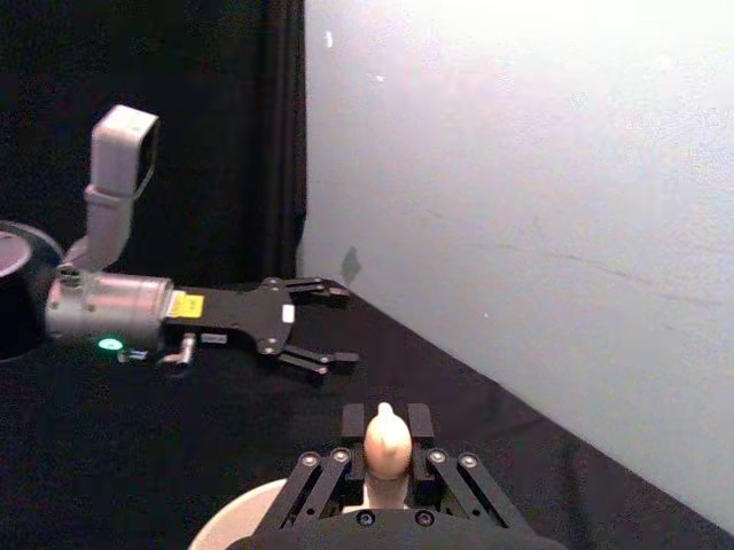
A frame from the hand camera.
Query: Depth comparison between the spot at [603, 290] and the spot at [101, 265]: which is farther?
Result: the spot at [603, 290]
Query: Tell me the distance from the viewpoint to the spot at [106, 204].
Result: 11 in
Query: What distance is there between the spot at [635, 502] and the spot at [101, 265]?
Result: 18 in
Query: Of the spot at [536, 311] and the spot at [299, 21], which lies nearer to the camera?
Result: the spot at [536, 311]
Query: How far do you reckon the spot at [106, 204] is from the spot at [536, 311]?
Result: 17 in
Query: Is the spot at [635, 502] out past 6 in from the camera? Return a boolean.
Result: true
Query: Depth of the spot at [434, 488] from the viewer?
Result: 5 in
